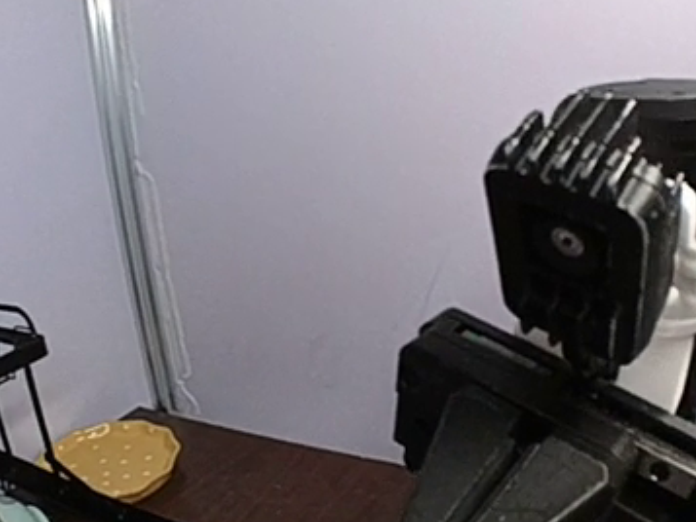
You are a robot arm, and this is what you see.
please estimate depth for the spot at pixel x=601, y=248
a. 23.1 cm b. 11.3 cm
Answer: b
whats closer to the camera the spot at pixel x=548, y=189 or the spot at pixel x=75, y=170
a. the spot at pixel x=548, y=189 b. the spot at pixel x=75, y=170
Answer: a
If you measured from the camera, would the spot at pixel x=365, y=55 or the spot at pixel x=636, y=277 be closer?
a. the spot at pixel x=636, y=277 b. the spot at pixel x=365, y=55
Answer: a
